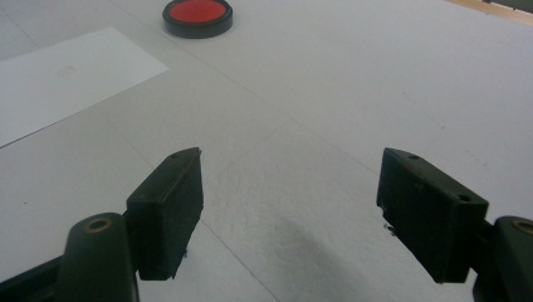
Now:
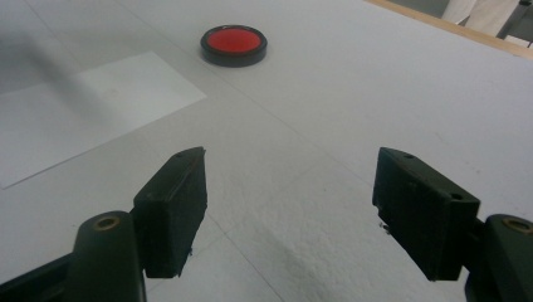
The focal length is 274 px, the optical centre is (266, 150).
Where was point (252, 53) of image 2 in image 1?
[216, 22]
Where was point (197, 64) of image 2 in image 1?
[160, 37]
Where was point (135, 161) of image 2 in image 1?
[92, 137]
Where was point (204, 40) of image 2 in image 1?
[166, 12]
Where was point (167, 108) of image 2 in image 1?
[128, 83]
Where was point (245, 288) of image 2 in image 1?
[204, 253]
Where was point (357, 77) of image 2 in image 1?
[327, 42]
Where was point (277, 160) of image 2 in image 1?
[240, 127]
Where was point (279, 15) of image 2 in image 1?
out of view
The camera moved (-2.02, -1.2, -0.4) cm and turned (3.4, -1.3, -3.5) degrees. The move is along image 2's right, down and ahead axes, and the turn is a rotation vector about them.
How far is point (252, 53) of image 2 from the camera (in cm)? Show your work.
In image 1: (216, 22)
Lens distortion: small
Without the rotation = (216, 22) rotated by (-3.4, 1.3, 3.5) degrees = (231, 39)
Shift in x = 231 − 252 = -21 px
Pixels from centre = 231 − 266 = -35 px
Depth = (focal length × move right − pixels from centre × move ahead) ÷ shift = (274 × (-2.02) − (-35) × (-0.4)) ÷ (-21) = (-553.48 − 14) ÷ (-21) = -567.48 ÷ (-21) = 27.0 cm
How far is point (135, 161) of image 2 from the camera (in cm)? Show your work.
In image 1: (92, 137)
Lens distortion: small
Without the rotation = (92, 137) rotated by (-3.4, 1.3, 3.5) degrees = (102, 143)
Shift in x = 102 − 135 = -33 px
Pixels from centre = 102 − 266 = -164 px
Depth = (focal length × move right − pixels from centre × move ahead) ÷ shift = (274 × (-2.02) − (-164) × (-0.4)) ÷ (-33) = (-553.48 − 65.6) ÷ (-33) = -619.08 ÷ (-33) = 18.8 cm
